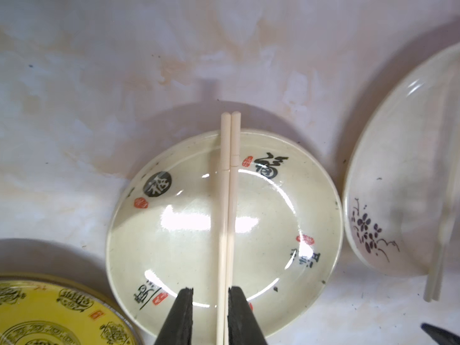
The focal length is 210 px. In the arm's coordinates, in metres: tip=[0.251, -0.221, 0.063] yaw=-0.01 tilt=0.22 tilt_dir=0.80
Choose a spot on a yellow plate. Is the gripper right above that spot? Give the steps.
Yellow plate: at (1, 327)
Spot straight below the gripper: (196, 236)
Gap right in the picture: about -0.134 m
Gap up in the picture: about -0.055 m
Picture right, in the arm's axes = (cos(yaw), sin(yaw)) = (cos(-0.01), sin(-0.01)) = (1.000, -0.010)
Picture up, in the arm's axes = (-sin(yaw), cos(yaw)) = (0.010, 1.000)
Move = gap right * picture right + gap up * picture up = -0.134 * (1.000, -0.010) + (-0.055) * (0.010, 1.000) = (-0.135, -0.054) m
Goal = tip + move = (0.251, -0.221) + (-0.135, -0.054) = (0.116, -0.275) m
Distance to move = sqrt((-0.135)^2 + (-0.054)^2) = 0.145 m
Lined up (within 0.02 m)? 0.145 >= 0.02, so no
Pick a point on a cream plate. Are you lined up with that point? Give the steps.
Cream plate: at (162, 238)
Spot straight below the gripper: (196, 236)
Gap right in the picture: about -0.022 m
Gap up in the picture: about 0.001 m
Picture right, in the arm's axes = (cos(yaw), sin(yaw)) = (cos(-0.01), sin(-0.01)) = (1.000, -0.010)
Picture up, in the arm's axes = (-sin(yaw), cos(yaw)) = (0.010, 1.000)
Move = gap right * picture right + gap up * picture up = -0.022 * (1.000, -0.010) + 0.001 * (0.010, 1.000) = (-0.022, 0.001) m
Goal = tip + move = (0.251, -0.221) + (-0.022, 0.001) = (0.229, -0.220) m
Distance to move = sqrt((-0.022)^2 + 0.001^2) = 0.022 m
Lined up (within 0.02 m)? 0.022 >= 0.02, so no
